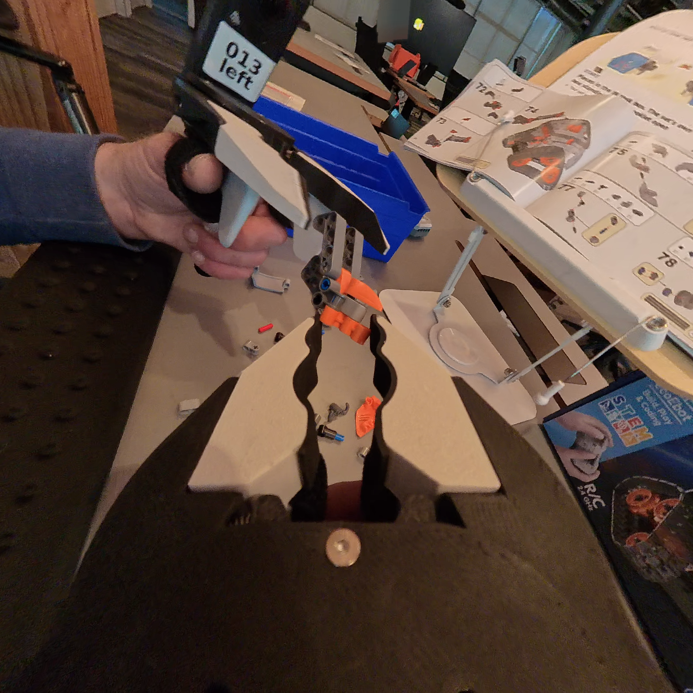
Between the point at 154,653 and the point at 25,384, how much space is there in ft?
0.72

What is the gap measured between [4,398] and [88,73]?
623mm

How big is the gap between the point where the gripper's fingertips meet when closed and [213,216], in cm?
10.5

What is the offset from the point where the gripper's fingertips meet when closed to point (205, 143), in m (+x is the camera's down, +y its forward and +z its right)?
(-0.098, 0.010, -0.079)

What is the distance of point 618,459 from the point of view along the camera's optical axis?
11.40 inches

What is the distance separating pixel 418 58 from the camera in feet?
14.30

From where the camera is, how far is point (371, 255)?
463mm

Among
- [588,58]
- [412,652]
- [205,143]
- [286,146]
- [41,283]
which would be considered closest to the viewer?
[412,652]

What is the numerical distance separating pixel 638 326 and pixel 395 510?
0.22 m

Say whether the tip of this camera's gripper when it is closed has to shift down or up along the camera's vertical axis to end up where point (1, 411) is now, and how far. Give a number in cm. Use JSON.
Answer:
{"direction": "down", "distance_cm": 5.2}

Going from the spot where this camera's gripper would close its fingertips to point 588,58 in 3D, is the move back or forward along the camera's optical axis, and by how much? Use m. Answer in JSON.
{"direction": "forward", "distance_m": 0.144}

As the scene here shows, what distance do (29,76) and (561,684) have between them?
0.74m

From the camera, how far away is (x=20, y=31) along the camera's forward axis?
378mm

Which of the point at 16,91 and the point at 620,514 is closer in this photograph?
the point at 620,514

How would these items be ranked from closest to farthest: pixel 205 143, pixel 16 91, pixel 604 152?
pixel 205 143 → pixel 604 152 → pixel 16 91

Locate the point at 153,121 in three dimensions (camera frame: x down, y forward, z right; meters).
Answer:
(-1.663, 2.152, -1.431)

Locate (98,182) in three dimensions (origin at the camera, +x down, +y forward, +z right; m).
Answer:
(-0.128, 0.226, -0.193)

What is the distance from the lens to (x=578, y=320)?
248.9 cm

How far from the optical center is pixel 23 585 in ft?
0.43

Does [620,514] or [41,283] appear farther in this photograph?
[620,514]

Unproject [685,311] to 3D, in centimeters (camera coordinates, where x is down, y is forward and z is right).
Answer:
(-2.5, 20.9, 24.4)

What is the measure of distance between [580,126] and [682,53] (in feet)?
0.43

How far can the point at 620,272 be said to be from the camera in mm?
226

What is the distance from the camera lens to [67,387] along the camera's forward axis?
18.6cm

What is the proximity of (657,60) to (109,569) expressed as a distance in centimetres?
50.8

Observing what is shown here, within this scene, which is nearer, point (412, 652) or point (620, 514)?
point (412, 652)

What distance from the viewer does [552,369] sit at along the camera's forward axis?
468 millimetres
